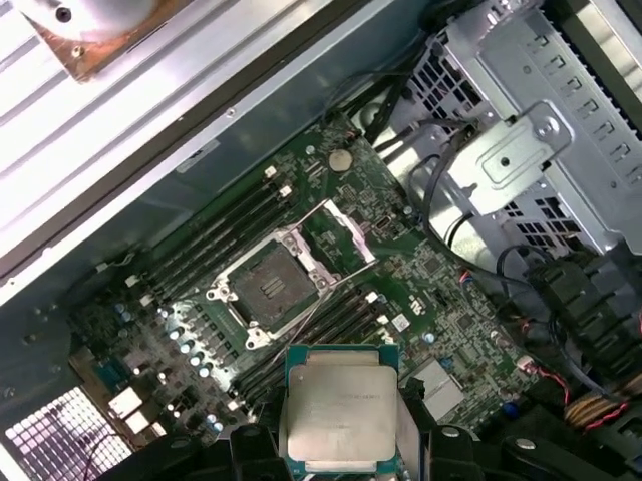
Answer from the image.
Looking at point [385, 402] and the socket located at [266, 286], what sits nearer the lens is point [385, 402].
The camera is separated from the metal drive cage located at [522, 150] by 0.272 meters.
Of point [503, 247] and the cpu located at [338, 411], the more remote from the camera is point [503, 247].
